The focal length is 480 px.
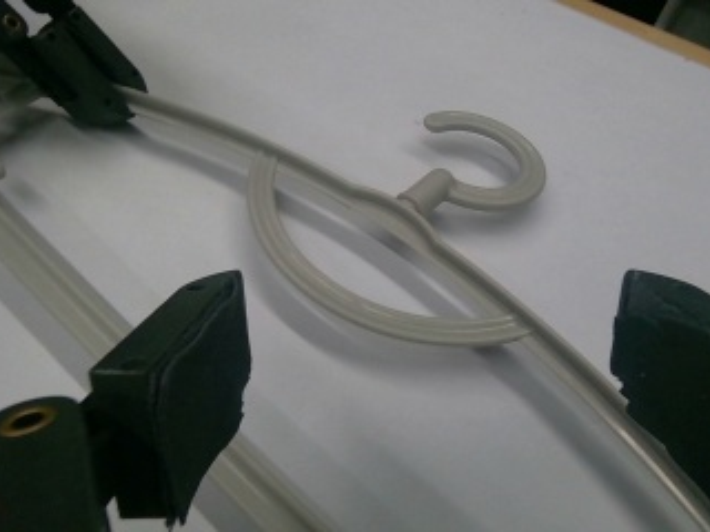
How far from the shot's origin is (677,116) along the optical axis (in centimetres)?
28.0

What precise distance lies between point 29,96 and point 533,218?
219mm

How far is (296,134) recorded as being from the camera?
230 mm

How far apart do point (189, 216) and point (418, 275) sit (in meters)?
0.09

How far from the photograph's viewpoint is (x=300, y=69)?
26.7 centimetres

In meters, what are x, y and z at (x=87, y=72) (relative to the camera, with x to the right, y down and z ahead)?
(-0.105, -0.077, 0.197)

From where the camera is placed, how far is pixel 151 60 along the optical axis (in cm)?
25.7

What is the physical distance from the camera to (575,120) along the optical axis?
26.4cm

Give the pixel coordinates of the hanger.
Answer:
[473,193]

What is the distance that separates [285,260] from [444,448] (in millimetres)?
82

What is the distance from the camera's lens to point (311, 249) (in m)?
0.18

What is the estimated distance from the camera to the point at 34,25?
256 mm

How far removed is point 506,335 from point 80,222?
0.518 feet

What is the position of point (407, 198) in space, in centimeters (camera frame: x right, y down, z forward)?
(2.1, -2.7, 19.2)

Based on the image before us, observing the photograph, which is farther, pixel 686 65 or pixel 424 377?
pixel 686 65

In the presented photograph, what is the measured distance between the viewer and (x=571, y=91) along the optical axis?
0.933ft

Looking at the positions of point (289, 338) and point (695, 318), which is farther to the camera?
point (289, 338)
